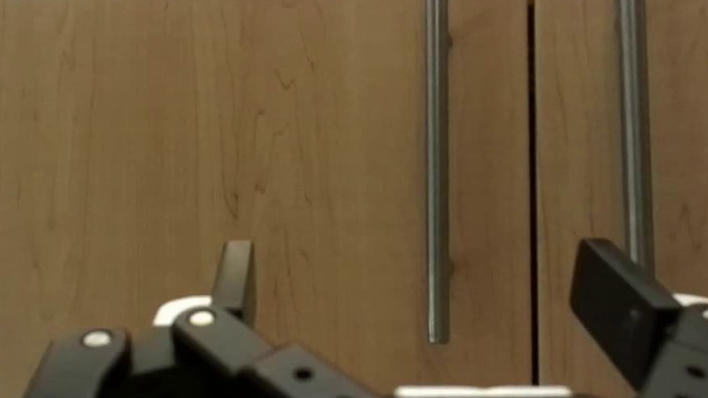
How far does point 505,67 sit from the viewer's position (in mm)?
324

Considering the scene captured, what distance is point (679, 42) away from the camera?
0.300 m

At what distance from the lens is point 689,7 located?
0.986 feet

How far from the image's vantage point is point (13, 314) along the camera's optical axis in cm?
42.0

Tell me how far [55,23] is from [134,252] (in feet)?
0.617

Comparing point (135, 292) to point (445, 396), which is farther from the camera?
point (135, 292)

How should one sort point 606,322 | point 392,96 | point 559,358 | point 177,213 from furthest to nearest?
point 177,213 > point 392,96 > point 559,358 > point 606,322

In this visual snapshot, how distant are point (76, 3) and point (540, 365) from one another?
1.291ft

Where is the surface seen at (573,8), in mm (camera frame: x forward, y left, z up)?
(318, -113, 99)

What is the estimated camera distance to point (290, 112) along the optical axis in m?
0.360

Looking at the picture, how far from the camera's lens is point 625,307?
141 millimetres

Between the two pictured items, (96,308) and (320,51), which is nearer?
(320,51)

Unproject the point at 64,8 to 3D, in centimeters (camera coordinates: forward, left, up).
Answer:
(42.6, 21.5, 14.2)

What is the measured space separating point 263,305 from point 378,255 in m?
0.079

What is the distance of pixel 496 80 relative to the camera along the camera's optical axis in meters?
0.325

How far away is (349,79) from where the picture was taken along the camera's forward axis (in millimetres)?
350

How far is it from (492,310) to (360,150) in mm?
114
